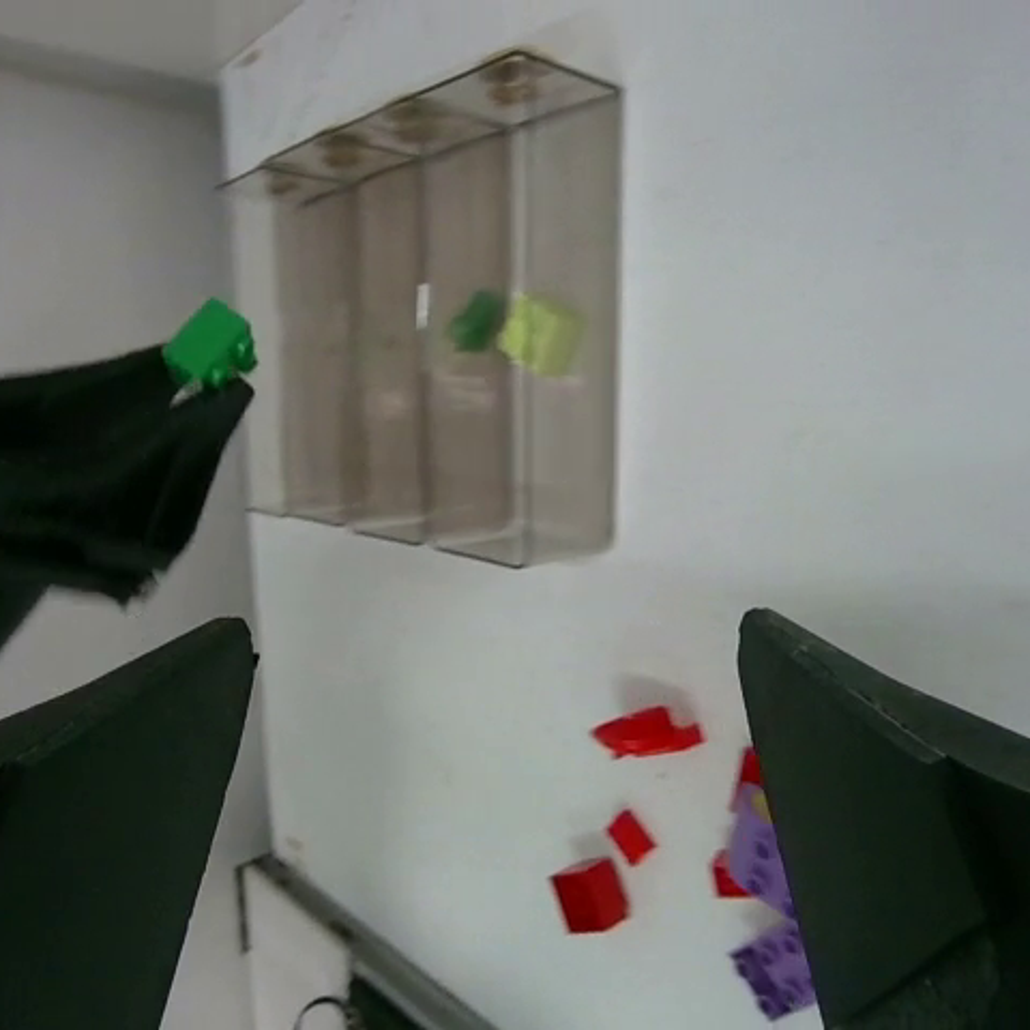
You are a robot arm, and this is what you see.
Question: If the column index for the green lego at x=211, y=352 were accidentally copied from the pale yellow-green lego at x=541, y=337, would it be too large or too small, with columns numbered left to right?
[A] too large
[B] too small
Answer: [A] too large

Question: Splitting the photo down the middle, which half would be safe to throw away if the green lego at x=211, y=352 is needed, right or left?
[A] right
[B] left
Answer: [A] right

